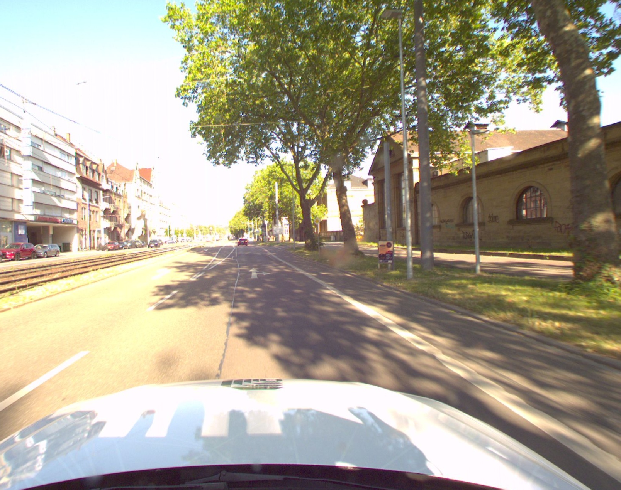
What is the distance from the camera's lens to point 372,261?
20002mm

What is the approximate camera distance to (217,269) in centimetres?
1829

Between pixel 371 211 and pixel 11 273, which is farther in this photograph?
pixel 371 211

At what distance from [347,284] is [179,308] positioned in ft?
21.1

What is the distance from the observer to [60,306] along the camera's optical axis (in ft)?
25.2

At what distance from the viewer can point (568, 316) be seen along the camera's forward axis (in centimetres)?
691

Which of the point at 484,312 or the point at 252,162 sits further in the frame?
the point at 252,162

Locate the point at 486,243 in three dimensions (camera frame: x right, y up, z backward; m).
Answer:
(11.02, 0.11, -26.50)

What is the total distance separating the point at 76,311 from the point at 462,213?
2704cm

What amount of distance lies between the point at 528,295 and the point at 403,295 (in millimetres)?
2927

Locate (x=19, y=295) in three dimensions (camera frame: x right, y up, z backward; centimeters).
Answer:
(-772, -135, -879)

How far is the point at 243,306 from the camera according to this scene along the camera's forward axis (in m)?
8.32

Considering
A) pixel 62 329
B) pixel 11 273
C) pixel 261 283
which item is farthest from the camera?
pixel 11 273

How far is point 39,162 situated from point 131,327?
163 ft

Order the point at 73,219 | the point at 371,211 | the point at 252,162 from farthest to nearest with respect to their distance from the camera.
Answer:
the point at 73,219 > the point at 371,211 > the point at 252,162

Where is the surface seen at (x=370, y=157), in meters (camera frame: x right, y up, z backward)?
(5.18, 8.07, -36.01)

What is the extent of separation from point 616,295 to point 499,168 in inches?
745

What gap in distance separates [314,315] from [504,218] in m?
20.9

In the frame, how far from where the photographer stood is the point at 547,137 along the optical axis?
133 feet

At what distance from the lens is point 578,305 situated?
7519mm

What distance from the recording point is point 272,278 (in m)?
14.2

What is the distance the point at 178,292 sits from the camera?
10.3 metres

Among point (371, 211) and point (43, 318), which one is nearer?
point (43, 318)
